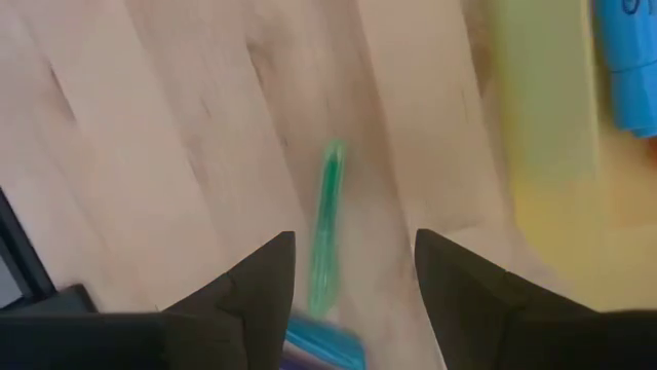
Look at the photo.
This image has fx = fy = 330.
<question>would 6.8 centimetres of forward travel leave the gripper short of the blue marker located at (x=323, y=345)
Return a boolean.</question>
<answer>false</answer>
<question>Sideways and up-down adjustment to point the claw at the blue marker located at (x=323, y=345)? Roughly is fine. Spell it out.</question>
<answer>one centimetre to the left / nine centimetres down</answer>
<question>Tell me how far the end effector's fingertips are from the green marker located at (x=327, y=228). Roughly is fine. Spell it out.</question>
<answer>six centimetres</answer>
